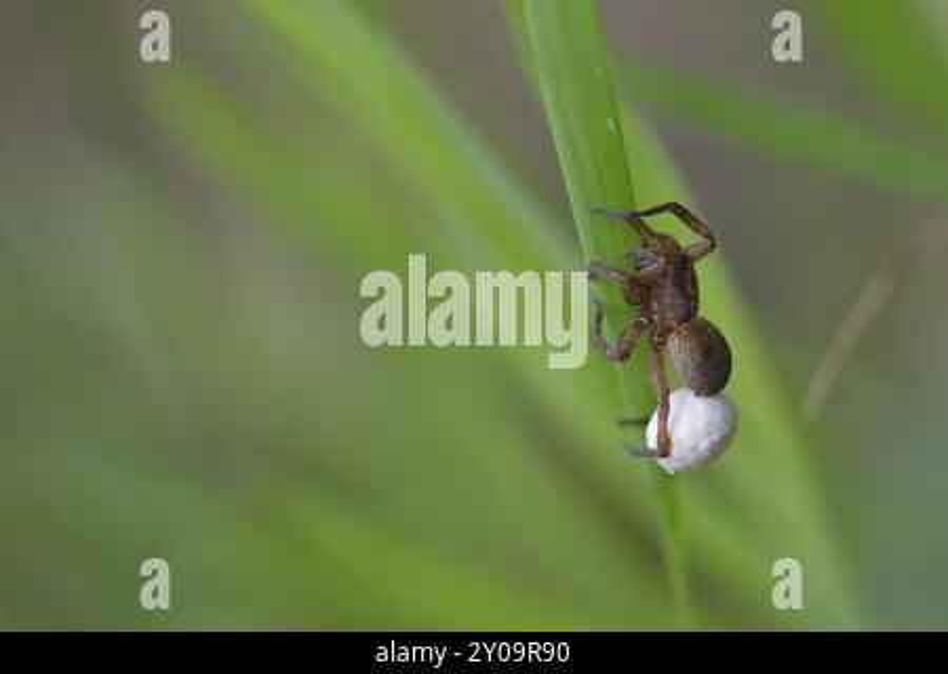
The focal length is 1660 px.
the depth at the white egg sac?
Around 7.2 cm

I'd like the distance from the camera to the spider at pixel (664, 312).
Around 7.3 cm

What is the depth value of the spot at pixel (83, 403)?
Around 9.4 cm

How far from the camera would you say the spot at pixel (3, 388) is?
Around 9.4 cm

